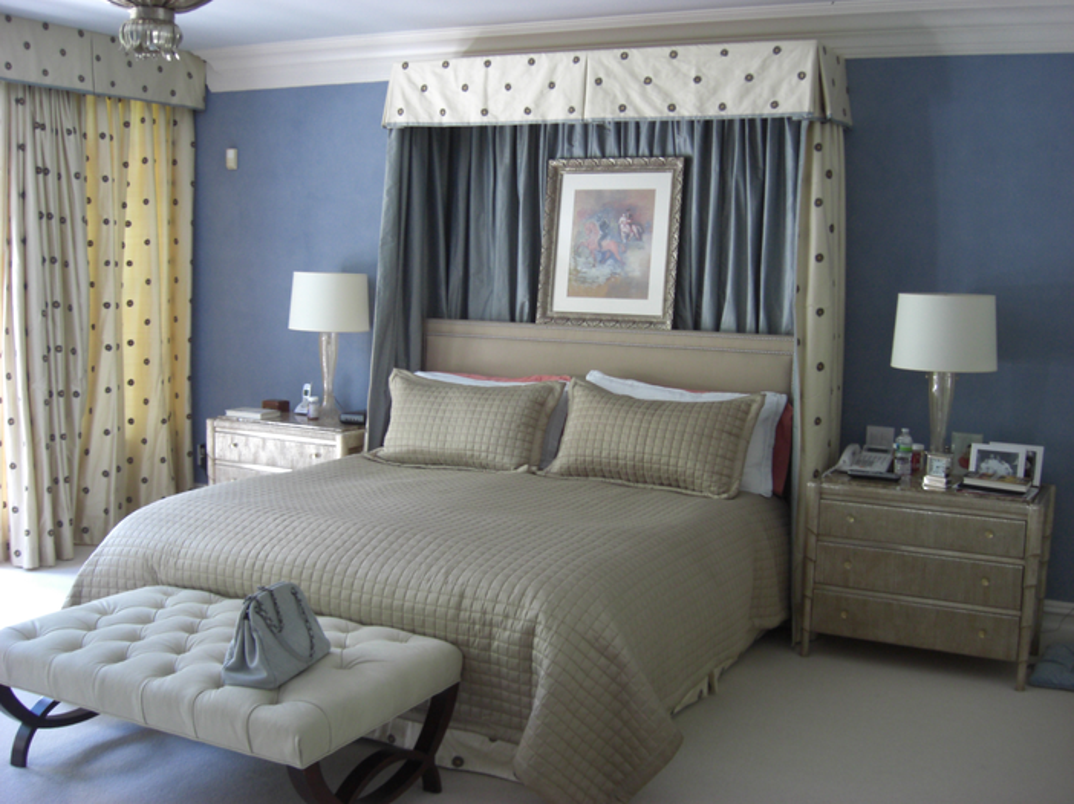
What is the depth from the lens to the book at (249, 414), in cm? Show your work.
Edges: (225, 411), (280, 415)
Physical size across the view ≈ 30.2 cm
Size in pixels = √((280 - 225)² + (415 - 411)²) = 55 px
Focal length ≈ 1180 px
Depth = focal length · physical size / size in pixels = 1180 · 30.2 / 55 = 647.9 cm
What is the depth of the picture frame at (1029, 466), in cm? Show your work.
Edges: (990, 445), (1042, 446)
Physical size across the view ≈ 21.6 cm
Size in pixels = √((1042 - 990)² + (446 - 445)²) = 52 px
Depth = focal length · physical size / size in pixels = 1180 · 21.6 / 52 = 490.2 cm
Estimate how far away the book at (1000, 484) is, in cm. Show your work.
Edges: (962, 478), (1030, 487)
Physical size across the view ≈ 27.5 cm
Size in pixels = √((1030 - 962)² + (487 - 478)²) = 69 px
Depth = focal length · physical size / size in pixels = 1180 · 27.5 / 69 = 470.3 cm
